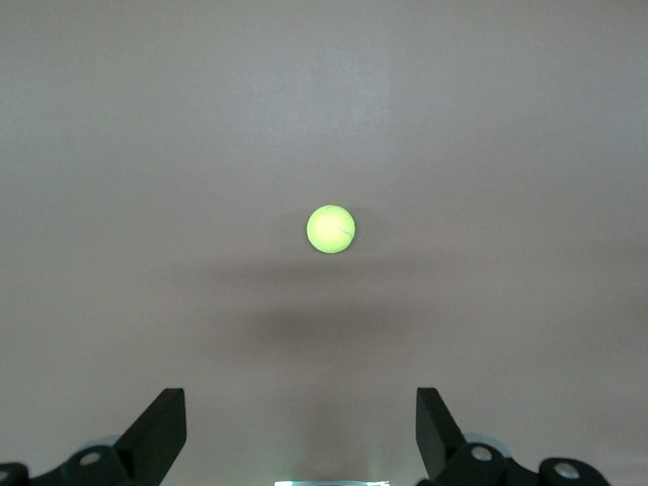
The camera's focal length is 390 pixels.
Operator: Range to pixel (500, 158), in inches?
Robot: Estimated at 19.0 in.
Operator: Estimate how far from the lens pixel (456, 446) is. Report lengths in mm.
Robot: Roughly 112 mm.
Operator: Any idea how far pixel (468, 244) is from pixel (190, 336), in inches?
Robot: Somewhere around 15.5 in.
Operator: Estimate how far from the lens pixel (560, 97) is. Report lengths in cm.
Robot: Looks like 46.3 cm.
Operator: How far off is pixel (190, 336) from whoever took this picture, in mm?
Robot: Approximately 539 mm.
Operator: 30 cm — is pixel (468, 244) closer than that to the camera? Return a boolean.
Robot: False
